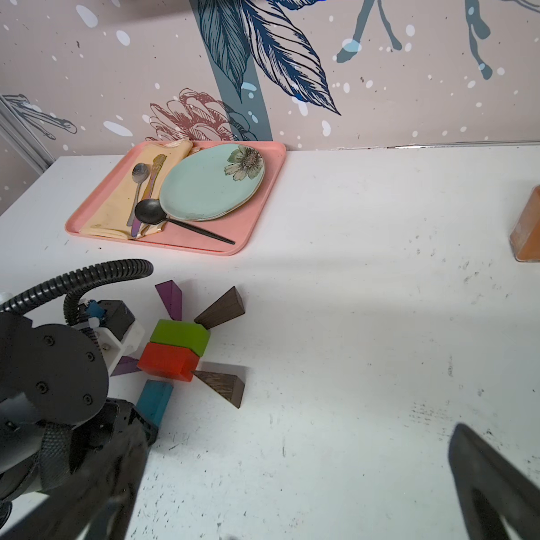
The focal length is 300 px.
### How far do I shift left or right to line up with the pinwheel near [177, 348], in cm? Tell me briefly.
For the pinwheel near [177, 348]: 14.5 centimeters left.

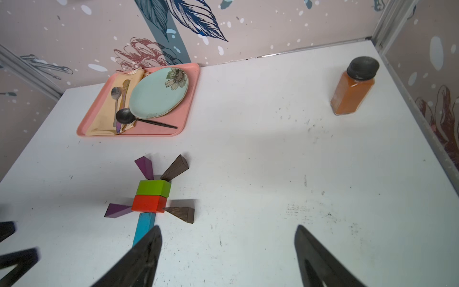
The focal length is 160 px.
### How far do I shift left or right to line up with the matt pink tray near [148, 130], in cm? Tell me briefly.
For the matt pink tray: 23.0 centimeters left.

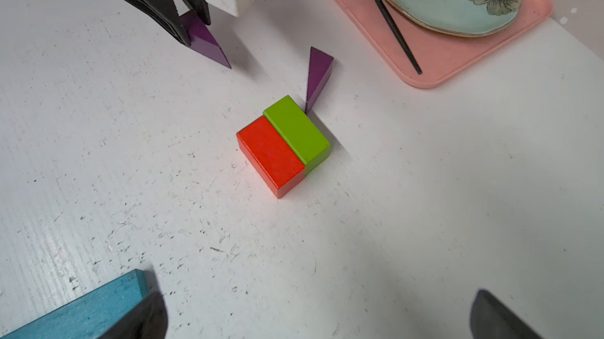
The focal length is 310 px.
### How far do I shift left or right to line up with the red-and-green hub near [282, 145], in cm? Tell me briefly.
For the red-and-green hub near [282, 145]: 3.4 centimeters left.

